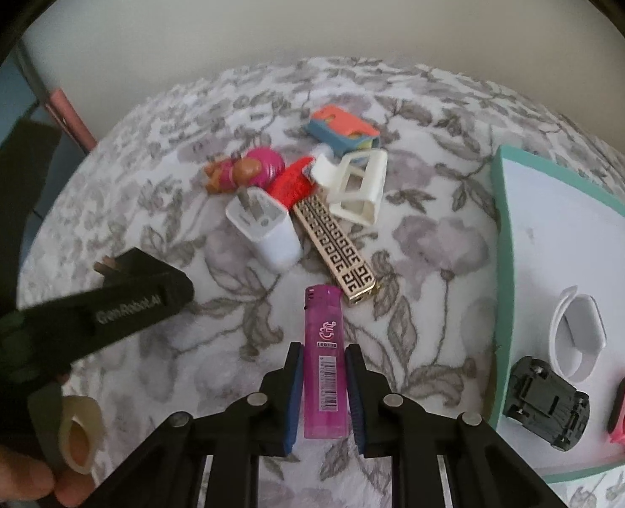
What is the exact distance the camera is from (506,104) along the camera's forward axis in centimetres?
23.1

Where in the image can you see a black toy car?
(545,403)

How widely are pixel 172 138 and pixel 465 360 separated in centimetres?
43.7

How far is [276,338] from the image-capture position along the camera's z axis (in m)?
0.150

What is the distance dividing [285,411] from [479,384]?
0.373ft

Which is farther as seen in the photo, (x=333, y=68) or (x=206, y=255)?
(x=333, y=68)

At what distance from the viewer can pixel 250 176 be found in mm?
183

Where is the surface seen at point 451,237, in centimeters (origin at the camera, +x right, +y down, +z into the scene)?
(9.4, -1.3, 15.9)

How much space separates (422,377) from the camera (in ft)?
0.398

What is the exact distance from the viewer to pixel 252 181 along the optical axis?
0.187 m

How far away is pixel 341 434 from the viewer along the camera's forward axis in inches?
3.56

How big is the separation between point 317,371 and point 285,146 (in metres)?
0.209

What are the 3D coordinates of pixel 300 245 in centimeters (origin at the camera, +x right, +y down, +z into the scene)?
(-0.8, -0.5, 16.8)

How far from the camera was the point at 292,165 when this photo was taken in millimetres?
189

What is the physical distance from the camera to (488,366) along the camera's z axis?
0.373 ft

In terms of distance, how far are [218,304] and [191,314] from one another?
0.078 feet

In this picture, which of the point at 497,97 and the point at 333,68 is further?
the point at 333,68

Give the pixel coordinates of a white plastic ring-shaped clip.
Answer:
[576, 331]

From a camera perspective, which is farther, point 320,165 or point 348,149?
point 348,149

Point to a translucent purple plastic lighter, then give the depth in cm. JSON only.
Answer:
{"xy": [323, 365], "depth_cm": 10.5}
